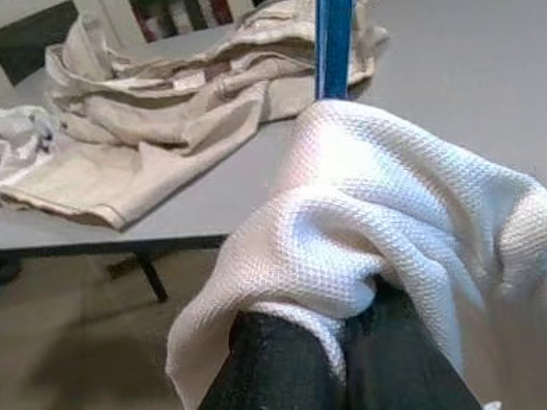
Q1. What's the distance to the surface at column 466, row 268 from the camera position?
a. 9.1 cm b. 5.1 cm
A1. a. 9.1 cm

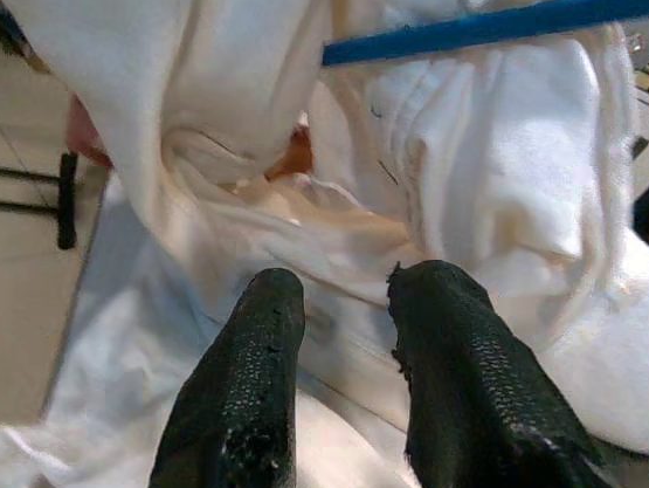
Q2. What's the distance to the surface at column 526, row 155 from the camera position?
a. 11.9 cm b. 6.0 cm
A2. a. 11.9 cm

